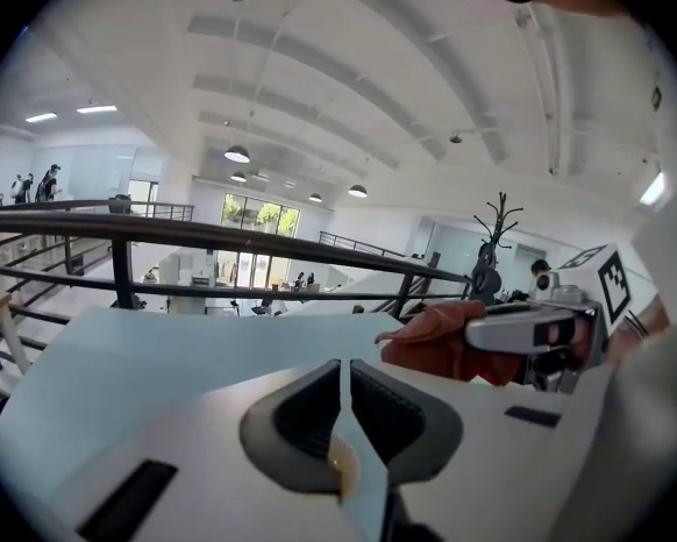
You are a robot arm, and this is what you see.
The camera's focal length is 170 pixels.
Let me know whether the spot at pixel (201,205) is farther from the camera than 10 ft. Return a boolean.
true
Report the depth value at the spot at pixel (206,190). (in feet) Number only.
17.8
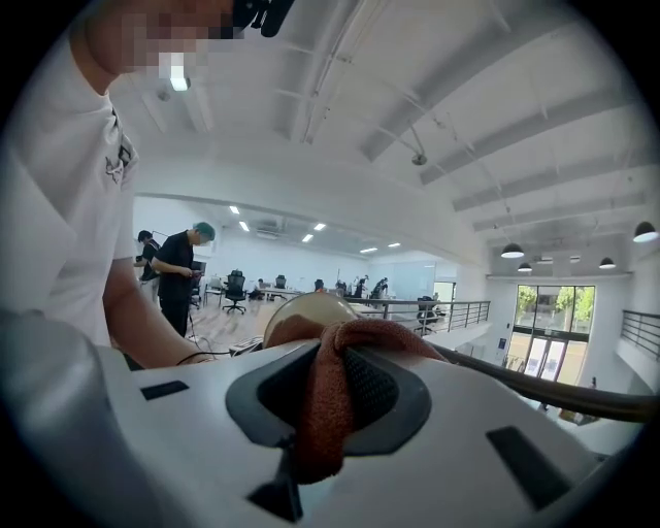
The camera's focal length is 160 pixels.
Let me know whether the spot at pixel (277,165) is farther from the camera than 10 ft. Return a boolean.
false
Report the depth value at the spot at pixel (287,170). (in feet) Number only.
6.9
